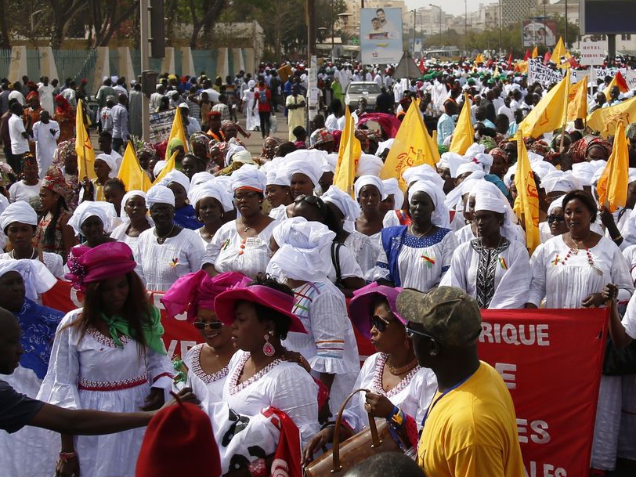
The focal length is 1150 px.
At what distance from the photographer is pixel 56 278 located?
733cm

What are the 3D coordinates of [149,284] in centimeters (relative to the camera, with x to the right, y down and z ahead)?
(-116, 32, 828)

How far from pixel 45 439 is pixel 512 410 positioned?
3648 millimetres

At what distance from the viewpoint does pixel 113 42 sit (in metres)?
55.8

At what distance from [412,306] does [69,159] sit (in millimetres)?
10960

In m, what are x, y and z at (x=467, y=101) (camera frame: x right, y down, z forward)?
(1.90, -1.74, 14.39)

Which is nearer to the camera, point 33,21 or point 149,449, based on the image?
point 149,449

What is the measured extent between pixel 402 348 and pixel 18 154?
67.1 feet

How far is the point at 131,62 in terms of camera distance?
5180cm

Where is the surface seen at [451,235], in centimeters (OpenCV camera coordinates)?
(91, -2, 782)

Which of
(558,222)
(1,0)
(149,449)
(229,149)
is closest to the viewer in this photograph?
(149,449)

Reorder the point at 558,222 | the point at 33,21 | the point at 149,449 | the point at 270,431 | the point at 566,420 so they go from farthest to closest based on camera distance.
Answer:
the point at 33,21, the point at 558,222, the point at 566,420, the point at 270,431, the point at 149,449

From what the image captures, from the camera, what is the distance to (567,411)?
605cm

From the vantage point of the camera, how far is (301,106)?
3477cm

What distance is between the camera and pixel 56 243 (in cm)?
971

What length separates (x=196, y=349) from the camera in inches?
213

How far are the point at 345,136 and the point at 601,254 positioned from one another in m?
4.56

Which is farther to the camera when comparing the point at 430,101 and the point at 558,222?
the point at 430,101

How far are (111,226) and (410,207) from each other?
246cm

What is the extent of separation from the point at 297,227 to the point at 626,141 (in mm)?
4242

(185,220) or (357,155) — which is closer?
(185,220)

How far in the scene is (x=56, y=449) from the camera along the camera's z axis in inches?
265

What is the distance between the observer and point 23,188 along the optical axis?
38.6ft
